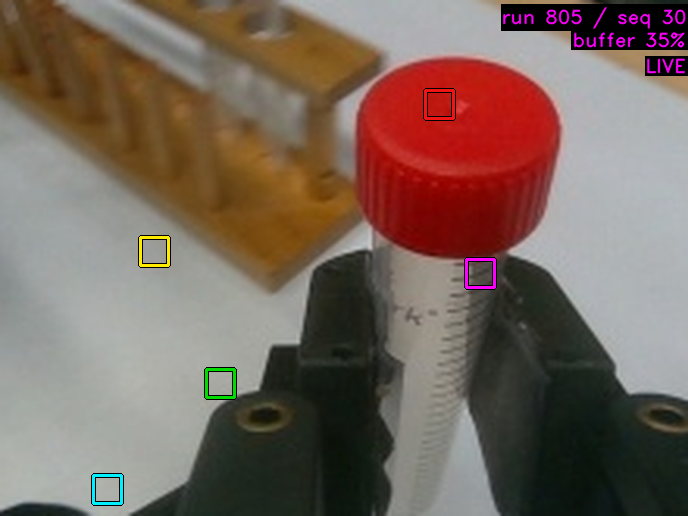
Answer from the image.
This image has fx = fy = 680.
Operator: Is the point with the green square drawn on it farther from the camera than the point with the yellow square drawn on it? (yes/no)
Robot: No.
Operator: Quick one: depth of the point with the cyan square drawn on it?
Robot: ~22.9 cm.
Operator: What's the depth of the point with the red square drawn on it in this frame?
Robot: ~6.2 cm.
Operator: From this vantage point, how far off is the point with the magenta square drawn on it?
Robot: ~6.8 cm.
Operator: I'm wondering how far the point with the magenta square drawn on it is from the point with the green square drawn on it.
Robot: ~20.6 cm.
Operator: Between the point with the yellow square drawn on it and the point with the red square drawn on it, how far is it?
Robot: ~25.9 cm.
